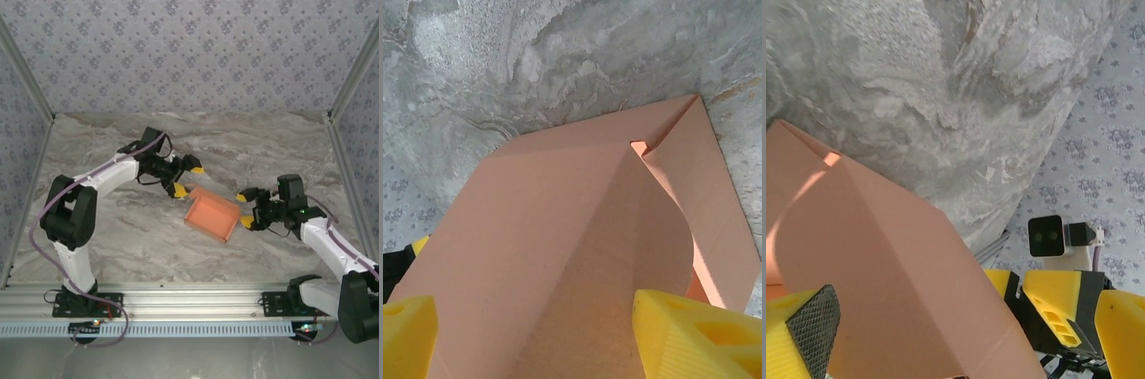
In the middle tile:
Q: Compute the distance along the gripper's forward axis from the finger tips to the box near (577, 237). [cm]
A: 1.3 cm.
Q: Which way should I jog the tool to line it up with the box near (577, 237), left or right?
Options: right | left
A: right
